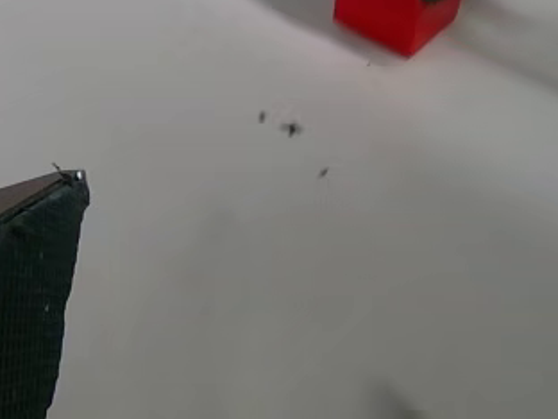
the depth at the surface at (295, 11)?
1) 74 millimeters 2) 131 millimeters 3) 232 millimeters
3) 232 millimeters
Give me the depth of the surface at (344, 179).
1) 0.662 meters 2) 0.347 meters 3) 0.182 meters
3) 0.182 meters
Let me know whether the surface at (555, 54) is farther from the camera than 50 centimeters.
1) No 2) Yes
1) No
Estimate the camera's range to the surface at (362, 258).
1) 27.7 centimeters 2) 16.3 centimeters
2) 16.3 centimeters
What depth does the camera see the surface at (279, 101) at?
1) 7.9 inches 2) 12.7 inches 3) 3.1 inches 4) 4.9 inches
1) 7.9 inches
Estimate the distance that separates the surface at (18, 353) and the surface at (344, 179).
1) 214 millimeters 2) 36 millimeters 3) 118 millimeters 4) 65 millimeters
3) 118 millimeters
